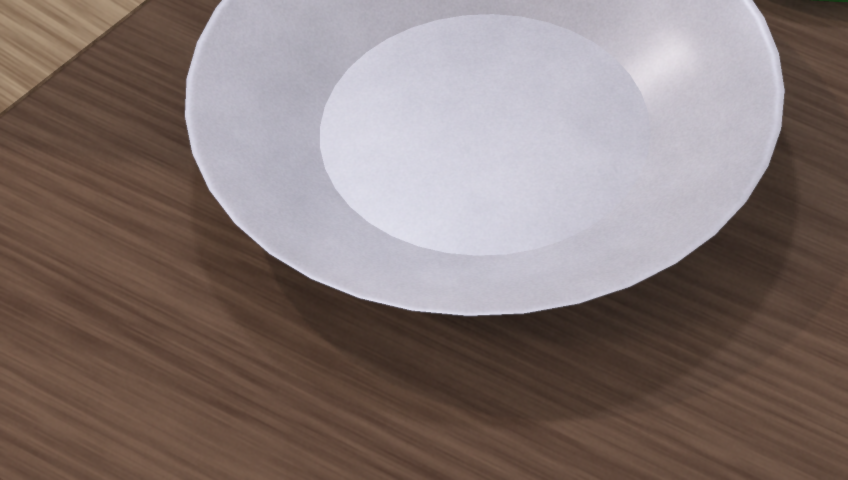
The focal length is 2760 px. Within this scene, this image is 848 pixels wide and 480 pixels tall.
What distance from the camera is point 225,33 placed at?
76.7 centimetres

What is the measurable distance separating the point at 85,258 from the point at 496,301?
0.386ft

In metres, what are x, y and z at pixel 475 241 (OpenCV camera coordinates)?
(0.014, 0.000, 0.735)

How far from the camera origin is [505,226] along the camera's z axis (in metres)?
0.74

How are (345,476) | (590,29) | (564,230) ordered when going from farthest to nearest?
1. (590,29)
2. (564,230)
3. (345,476)

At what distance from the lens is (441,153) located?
29.79 inches

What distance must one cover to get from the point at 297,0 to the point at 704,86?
11.8 cm

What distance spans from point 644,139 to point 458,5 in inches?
2.89

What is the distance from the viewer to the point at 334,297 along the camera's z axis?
73.0 centimetres

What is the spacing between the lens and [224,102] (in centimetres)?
75.3

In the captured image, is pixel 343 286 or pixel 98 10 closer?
pixel 343 286

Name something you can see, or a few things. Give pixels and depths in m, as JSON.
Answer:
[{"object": "plate", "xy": [483, 140], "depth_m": 0.759}]

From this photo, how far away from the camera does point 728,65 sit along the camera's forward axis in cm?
75.8

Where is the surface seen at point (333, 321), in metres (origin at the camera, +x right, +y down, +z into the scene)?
(-0.024, 0.021, 0.724)

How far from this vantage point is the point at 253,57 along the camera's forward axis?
76.8 centimetres

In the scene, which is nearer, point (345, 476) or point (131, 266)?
point (345, 476)

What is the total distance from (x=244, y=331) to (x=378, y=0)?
11.9 centimetres

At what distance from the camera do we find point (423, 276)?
717 millimetres
